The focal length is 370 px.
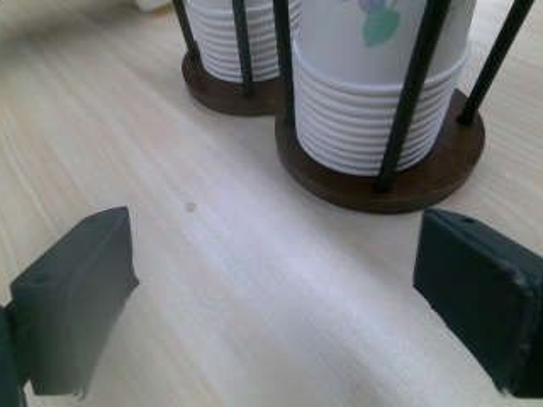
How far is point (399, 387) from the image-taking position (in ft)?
0.46

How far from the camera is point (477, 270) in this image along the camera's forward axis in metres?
0.08

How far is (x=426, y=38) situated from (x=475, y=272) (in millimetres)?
76

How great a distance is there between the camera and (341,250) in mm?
175

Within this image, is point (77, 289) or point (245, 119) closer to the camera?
point (77, 289)

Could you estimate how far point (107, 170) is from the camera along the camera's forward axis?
21.9cm

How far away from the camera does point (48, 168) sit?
0.23 m

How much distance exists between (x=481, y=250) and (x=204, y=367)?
11.5 cm

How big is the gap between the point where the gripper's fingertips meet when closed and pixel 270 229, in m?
0.07

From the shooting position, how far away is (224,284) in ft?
0.56

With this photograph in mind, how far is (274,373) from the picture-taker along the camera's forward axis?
146mm

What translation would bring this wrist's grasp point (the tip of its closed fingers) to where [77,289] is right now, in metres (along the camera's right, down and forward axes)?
(-0.035, 0.009, -0.048)

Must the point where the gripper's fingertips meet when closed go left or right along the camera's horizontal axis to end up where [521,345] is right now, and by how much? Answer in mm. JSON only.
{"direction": "right", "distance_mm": 45}

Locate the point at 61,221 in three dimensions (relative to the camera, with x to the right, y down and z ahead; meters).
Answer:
(-0.119, 0.010, 0.199)

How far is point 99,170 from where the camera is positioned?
22.0 cm

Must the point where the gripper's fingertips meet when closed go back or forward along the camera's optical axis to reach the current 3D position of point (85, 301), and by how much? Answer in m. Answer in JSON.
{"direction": "back", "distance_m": 0.045}

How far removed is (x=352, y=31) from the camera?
5.20 inches

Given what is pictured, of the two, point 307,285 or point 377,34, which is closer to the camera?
point 377,34

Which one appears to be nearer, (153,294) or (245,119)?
(153,294)

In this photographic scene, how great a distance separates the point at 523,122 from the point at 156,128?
21.5 cm

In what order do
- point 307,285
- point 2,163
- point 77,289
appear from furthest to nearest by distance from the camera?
point 2,163 → point 307,285 → point 77,289

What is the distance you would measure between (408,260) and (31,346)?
0.15m

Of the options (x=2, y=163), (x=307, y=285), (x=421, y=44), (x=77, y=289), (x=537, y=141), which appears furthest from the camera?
(x=2, y=163)

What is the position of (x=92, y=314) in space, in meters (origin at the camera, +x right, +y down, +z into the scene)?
(-0.036, 0.022, 0.071)

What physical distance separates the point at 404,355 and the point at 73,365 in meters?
0.12

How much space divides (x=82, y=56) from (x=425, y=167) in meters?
0.28

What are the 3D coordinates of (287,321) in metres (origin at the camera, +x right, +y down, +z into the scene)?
(0.006, 0.050, 0.158)
